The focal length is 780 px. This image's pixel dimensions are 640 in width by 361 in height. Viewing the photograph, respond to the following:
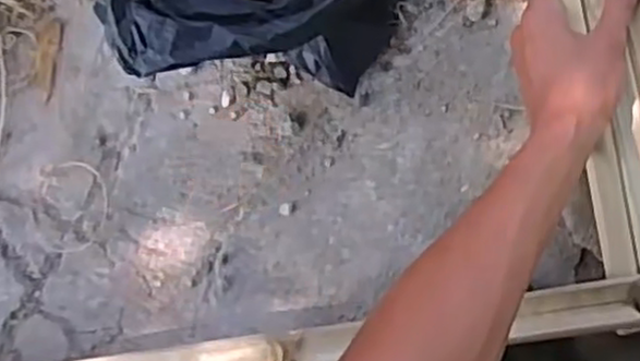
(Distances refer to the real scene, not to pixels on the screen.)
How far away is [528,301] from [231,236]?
0.260 m

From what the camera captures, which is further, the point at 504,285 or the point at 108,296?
the point at 108,296

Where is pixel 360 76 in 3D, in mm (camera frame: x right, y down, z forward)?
(34, -85, 633)

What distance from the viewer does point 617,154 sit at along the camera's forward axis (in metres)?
0.539

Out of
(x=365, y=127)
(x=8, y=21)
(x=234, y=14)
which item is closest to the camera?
(x=234, y=14)

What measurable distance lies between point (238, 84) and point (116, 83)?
0.366ft

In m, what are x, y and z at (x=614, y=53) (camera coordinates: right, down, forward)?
(0.204, -0.087, 0.513)

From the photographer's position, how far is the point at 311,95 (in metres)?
0.656

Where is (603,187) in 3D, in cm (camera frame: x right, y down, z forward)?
(20.6, 0.6, 54.4)

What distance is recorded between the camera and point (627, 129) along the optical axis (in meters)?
0.537

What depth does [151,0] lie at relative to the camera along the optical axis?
554 mm

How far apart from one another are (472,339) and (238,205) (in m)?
0.337

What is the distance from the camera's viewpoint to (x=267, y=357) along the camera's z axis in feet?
1.992

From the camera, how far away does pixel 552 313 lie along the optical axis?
54.5 cm

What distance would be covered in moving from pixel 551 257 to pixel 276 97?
0.858ft

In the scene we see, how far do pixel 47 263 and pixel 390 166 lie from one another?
30.9 cm

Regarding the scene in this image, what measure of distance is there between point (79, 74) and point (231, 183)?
17.0 cm

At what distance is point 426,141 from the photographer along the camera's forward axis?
0.628 meters

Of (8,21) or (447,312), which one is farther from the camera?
(8,21)

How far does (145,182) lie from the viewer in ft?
2.278

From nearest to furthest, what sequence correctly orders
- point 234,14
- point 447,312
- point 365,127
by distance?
1. point 447,312
2. point 234,14
3. point 365,127

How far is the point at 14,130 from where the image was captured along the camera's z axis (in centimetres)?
73.1
